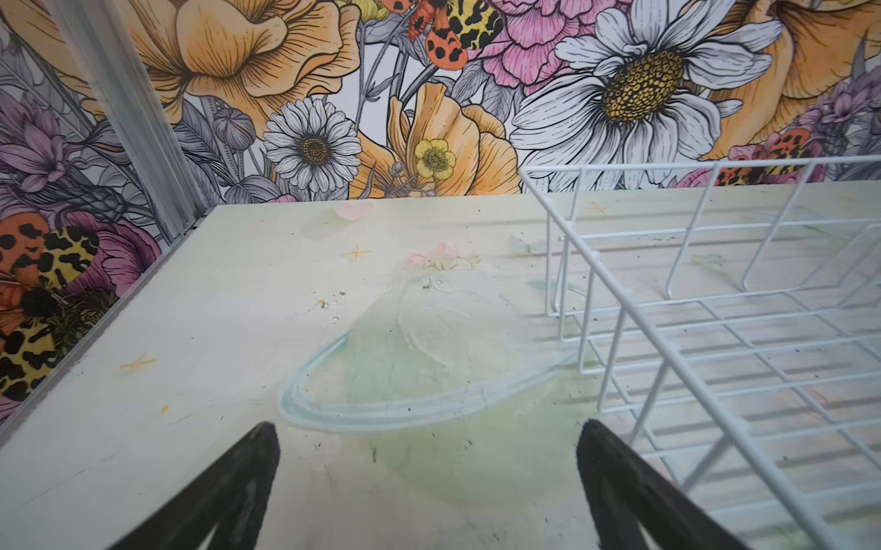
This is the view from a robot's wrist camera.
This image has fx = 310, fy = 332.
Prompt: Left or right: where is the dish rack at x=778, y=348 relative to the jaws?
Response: right

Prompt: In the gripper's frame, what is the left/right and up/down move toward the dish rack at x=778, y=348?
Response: 27.9 centimetres right and 7.8 centimetres down

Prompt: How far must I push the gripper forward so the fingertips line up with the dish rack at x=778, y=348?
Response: approx. 12.7 centimetres

